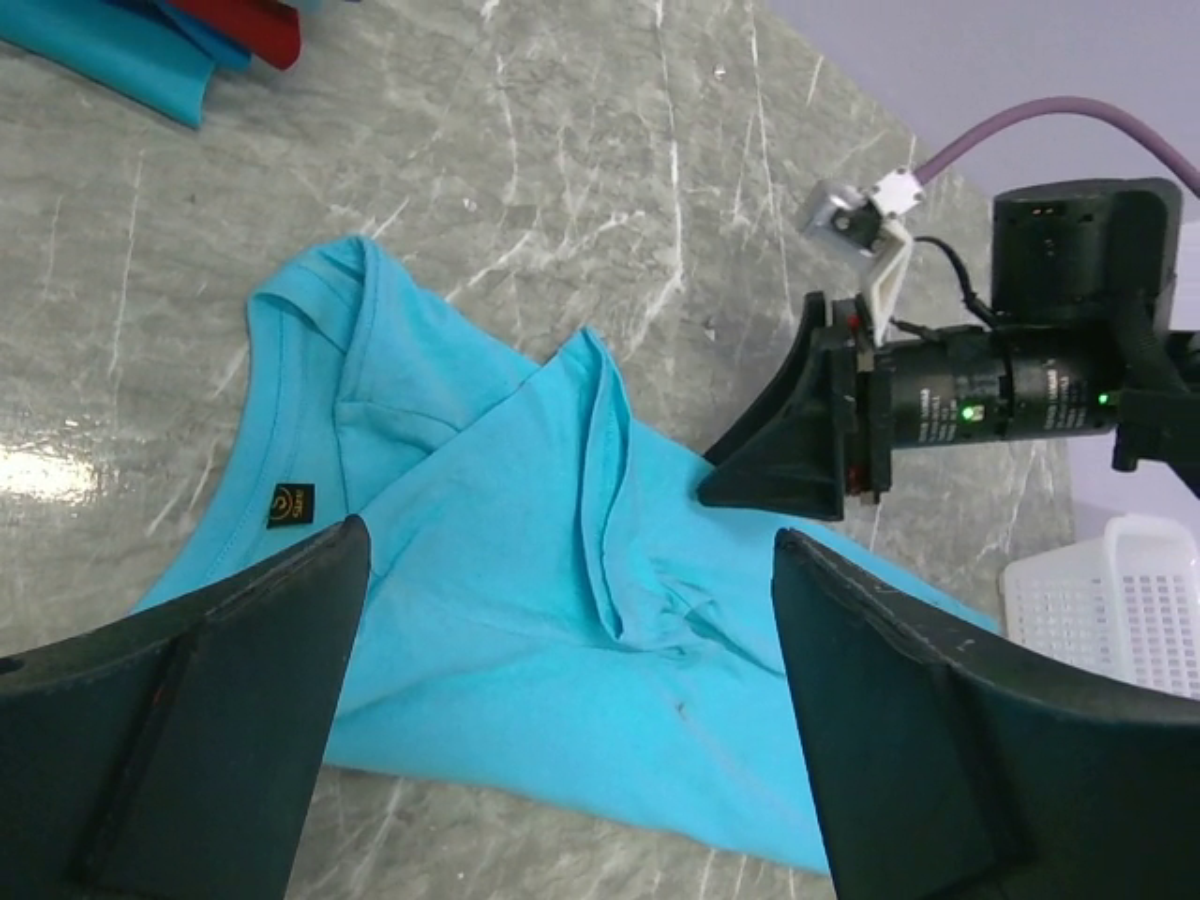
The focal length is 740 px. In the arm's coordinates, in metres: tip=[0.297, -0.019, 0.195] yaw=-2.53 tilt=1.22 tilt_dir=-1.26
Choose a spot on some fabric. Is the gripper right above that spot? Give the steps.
Fabric: pixel (569, 647)
Spot straight below the gripper: (294, 580)
Gap right in the image ≈ 0.136 m
Gap up in the image ≈ -0.026 m
Image right, in the arm's axes = (cos(yaw), sin(yaw)) = (cos(-2.53), sin(-2.53)) = (-0.819, -0.574)
Image up, in the arm's axes = (-sin(yaw), cos(yaw)) = (0.574, -0.819)
Move = gap right × image right + gap up × image up = 0.136 × (-0.819, -0.574) + (-0.026) × (0.574, -0.819) = (-0.126, -0.057) m
Target = tip + move = (0.297, -0.019) + (-0.126, -0.057) = (0.171, -0.076) m
Length of the move = √((-0.126)² + (-0.057)²) = 0.138 m
Lined up (within 0.02 m)? 0.138 ≥ 0.02, so no
